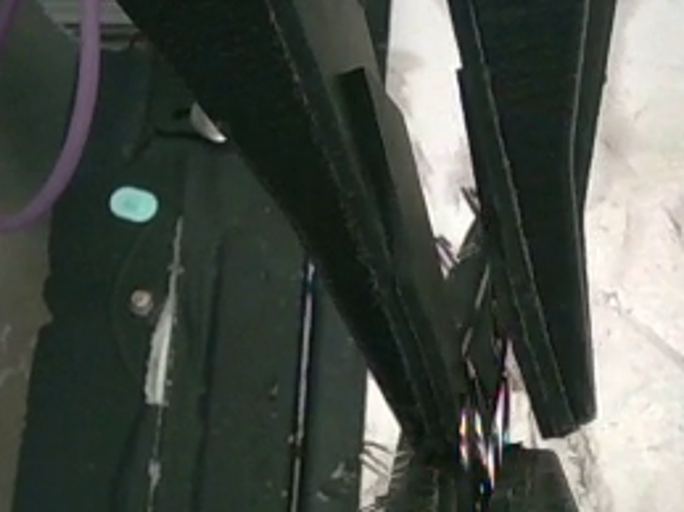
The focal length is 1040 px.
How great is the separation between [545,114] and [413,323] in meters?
0.031

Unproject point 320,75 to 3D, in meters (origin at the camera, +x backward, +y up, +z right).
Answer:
(-0.108, 0.018, -0.002)

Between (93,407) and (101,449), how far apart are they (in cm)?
2.0

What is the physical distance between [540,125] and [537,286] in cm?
2.0

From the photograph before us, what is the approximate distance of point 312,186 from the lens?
11.2cm

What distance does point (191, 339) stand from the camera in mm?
505

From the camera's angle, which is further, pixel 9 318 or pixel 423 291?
pixel 9 318

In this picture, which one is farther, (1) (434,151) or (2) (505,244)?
(1) (434,151)

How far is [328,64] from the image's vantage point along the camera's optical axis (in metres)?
0.111

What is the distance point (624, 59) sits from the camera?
1.697 ft

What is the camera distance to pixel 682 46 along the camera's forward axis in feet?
1.688

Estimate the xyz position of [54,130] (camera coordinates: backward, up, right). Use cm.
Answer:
(-55.5, 6.1, -14.0)

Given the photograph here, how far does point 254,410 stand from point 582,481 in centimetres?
15.4

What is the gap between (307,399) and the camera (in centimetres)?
49.0

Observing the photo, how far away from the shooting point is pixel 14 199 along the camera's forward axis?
0.545 metres

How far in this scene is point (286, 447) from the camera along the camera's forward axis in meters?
0.482

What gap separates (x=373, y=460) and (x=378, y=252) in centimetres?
37.0

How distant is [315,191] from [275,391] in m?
0.387

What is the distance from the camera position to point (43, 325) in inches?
20.45

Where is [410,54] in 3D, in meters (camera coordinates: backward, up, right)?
(-0.541, 0.103, 0.036)

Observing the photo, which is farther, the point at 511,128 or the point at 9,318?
the point at 9,318
